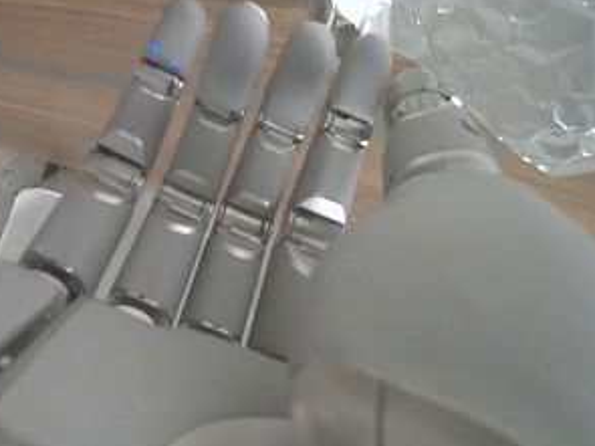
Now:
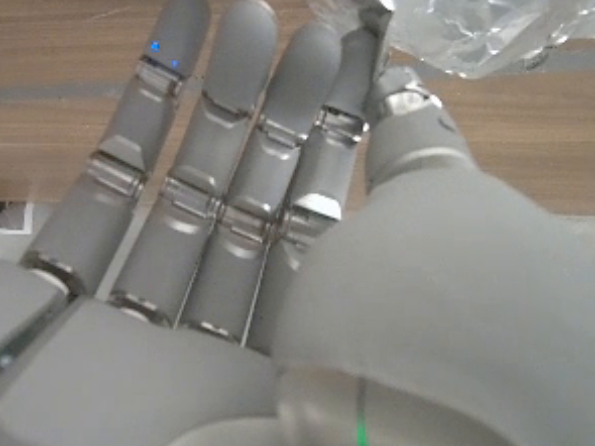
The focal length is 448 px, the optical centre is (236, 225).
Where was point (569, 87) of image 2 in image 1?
out of view
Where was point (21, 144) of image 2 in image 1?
[88, 122]
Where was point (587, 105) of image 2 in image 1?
out of view
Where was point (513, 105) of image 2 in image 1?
out of view
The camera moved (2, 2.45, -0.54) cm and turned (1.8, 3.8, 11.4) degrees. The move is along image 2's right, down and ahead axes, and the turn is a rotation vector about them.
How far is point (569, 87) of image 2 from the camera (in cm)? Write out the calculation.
Match in image 1: out of view, so can't triangulate
Depth by eye ≈ 26.4 cm
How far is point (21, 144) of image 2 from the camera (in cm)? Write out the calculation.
Match in image 1: (88, 122)
Lens distortion: small, but non-square pixels can throw off triangulation
Depth by eye ≈ 41.3 cm
